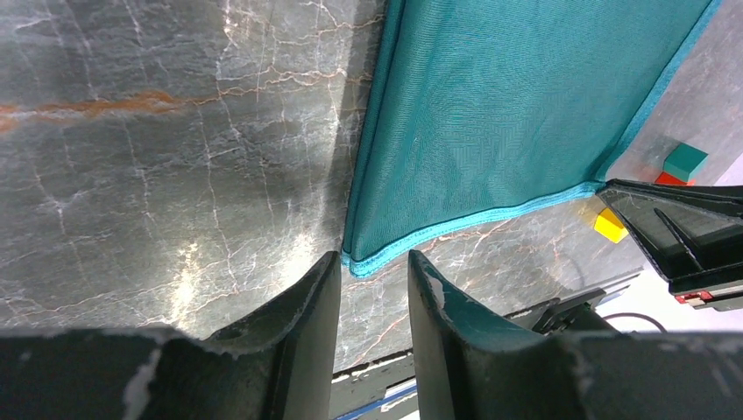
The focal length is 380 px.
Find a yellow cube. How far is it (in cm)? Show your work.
Pixel: (607, 227)
Edges: (598, 215), (621, 238)
Apparent size = √((621 - 598)² + (238 - 215)²) = 33 px
Real size ≈ 3.1 cm
Depth = focal length · real size / apparent size = 380 · 3.1 / 33 = 35.7 cm
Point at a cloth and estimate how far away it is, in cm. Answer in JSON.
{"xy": [520, 85], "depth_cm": 17.8}
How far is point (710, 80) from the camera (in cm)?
32.0
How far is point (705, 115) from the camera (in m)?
0.373
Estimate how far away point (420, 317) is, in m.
0.103
